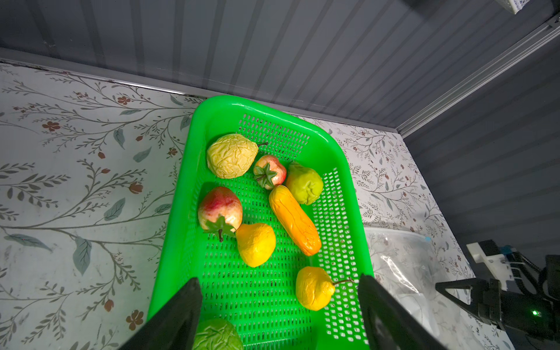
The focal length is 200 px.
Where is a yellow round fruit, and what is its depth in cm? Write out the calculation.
Location: (255, 236)
Opposite edges: (237, 247), (275, 240)
Size in pixels = sqrt((275 - 237)^2 + (247 - 240)^2) = 39 px
True size ≈ 5.2 cm
Depth = focal length * true size / size in pixels = 200 * 5.2 / 39 = 26.7 cm
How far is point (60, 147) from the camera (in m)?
0.253
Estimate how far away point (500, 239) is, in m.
0.579
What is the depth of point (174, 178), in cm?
30.3
